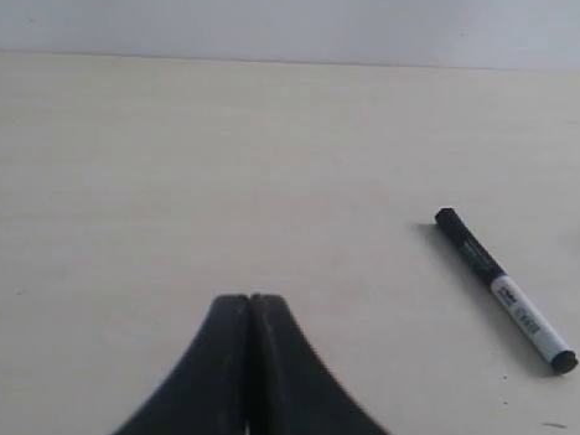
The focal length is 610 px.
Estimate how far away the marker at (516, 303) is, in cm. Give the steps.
Physical size ≈ 14.3 cm
Edges: (440, 211), (571, 369)
Size in the image = sqrt((571 - 440)^2 + (369 - 211)^2) = 205 px
Distance from the camera = focal length * physical size / size in the image = 610 * 14.3 / 205 = 42.6 cm
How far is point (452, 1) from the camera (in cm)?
71.1
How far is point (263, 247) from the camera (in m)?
0.421
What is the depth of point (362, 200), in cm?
48.7
